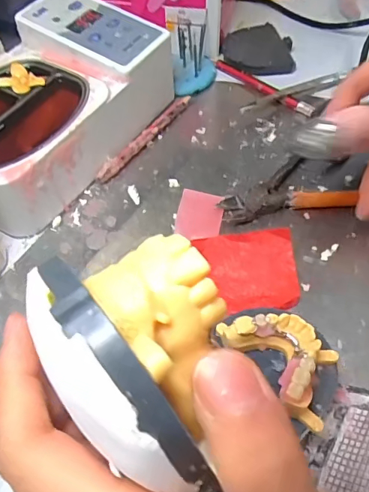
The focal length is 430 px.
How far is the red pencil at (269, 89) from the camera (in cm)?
37.4
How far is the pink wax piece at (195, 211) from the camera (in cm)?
30.2
